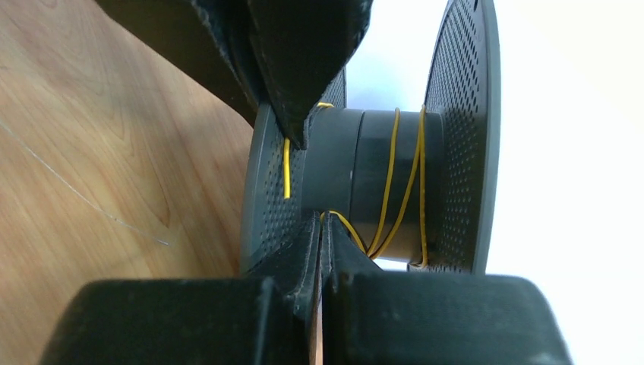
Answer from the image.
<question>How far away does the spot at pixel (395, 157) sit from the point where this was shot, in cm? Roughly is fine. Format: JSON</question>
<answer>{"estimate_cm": 15}</answer>
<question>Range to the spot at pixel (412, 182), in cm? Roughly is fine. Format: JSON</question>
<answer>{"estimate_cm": 15}</answer>
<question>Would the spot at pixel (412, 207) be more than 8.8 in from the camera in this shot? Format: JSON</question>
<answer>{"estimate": false}</answer>
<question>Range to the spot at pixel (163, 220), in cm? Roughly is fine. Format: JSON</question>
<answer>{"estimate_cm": 13}</answer>
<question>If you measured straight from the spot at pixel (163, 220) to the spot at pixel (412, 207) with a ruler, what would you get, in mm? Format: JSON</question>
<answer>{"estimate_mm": 106}</answer>
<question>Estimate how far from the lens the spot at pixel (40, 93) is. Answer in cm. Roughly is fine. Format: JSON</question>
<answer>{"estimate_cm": 10}</answer>
